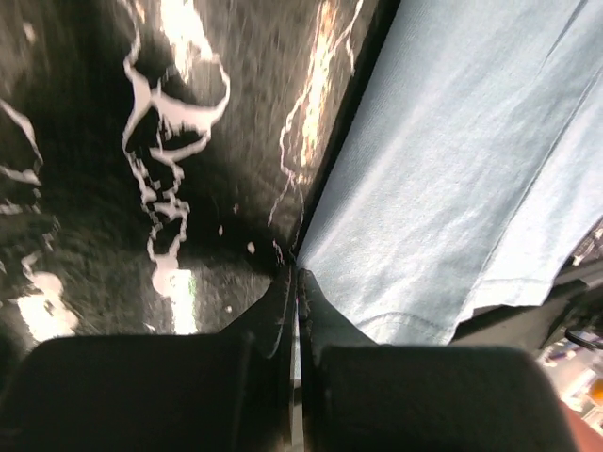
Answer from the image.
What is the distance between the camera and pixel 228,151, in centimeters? About 11.0 cm.
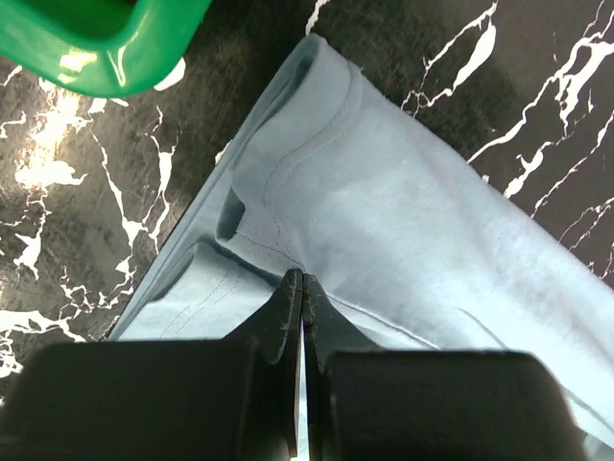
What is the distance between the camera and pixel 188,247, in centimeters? About 16.9 cm.
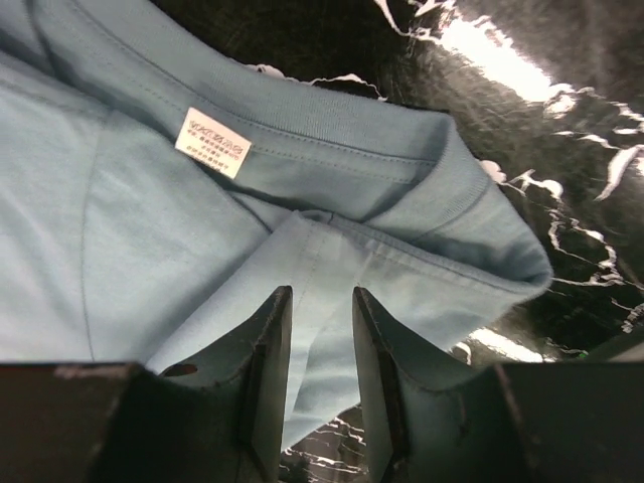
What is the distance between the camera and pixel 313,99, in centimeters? About 14.3 cm.
